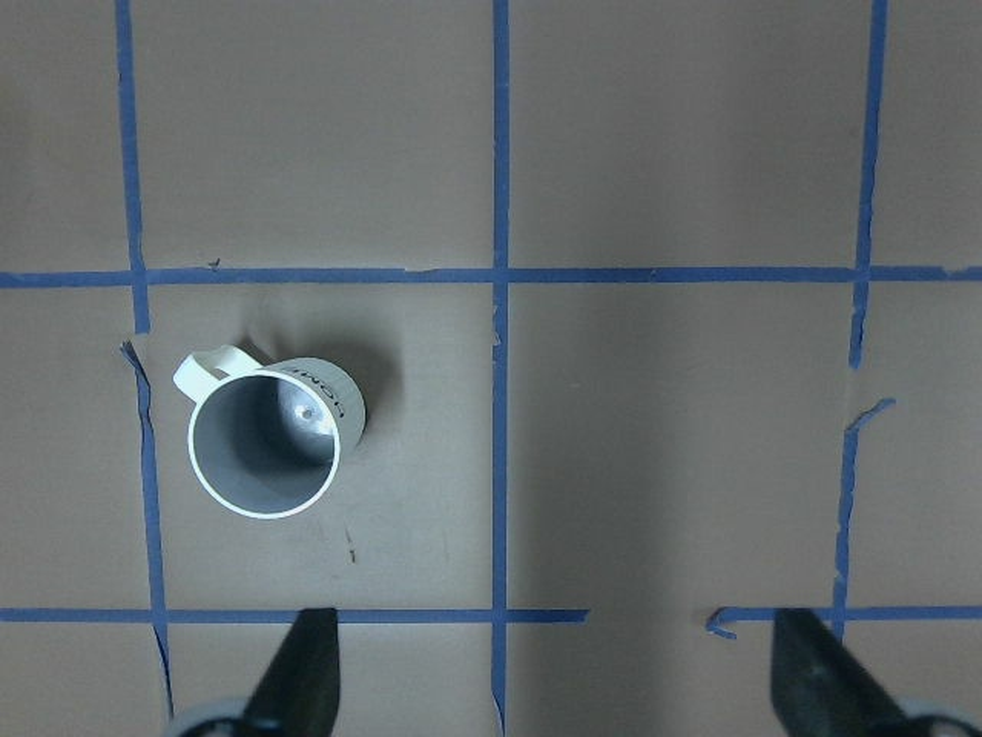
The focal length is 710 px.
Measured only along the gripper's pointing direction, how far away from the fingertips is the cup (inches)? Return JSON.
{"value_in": 12.7}
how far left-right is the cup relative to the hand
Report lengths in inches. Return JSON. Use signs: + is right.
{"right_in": -6.5}
